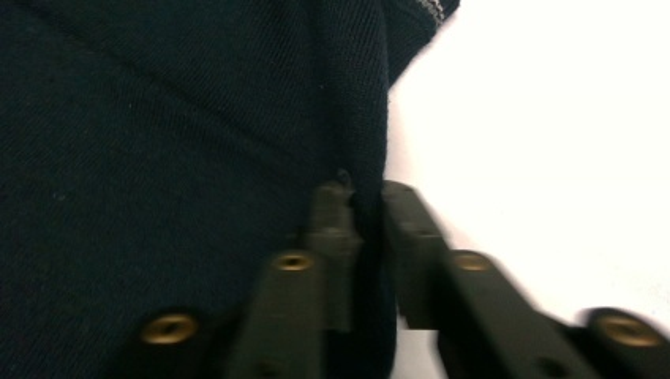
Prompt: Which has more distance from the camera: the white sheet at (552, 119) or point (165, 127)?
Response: The white sheet at (552, 119)

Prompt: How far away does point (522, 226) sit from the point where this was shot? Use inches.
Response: ~5.3 inches

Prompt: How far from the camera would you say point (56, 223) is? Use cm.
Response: ~11.1 centimeters

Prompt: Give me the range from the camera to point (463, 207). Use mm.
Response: ~137 millimeters

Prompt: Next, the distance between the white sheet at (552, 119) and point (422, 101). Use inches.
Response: ~2.3 inches

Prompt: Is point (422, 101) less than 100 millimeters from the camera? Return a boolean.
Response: False

